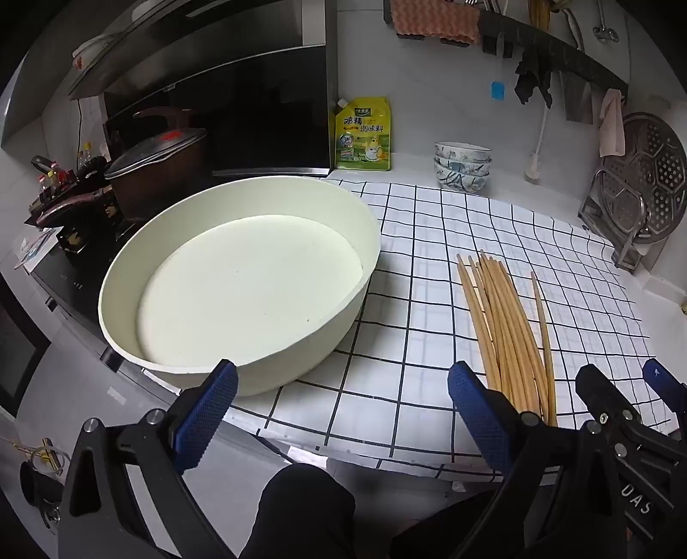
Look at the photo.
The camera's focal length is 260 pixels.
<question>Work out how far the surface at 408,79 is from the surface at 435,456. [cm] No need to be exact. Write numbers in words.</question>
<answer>sixty-three centimetres</answer>
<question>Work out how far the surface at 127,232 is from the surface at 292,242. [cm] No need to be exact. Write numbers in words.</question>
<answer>twenty-eight centimetres</answer>
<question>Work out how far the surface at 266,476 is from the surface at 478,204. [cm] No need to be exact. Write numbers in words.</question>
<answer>ninety-eight centimetres</answer>
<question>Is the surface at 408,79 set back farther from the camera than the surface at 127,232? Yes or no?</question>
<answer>yes</answer>
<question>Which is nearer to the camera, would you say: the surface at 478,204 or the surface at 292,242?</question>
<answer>the surface at 292,242</answer>
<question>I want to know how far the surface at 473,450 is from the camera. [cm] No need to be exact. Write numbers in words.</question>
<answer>sixteen centimetres</answer>
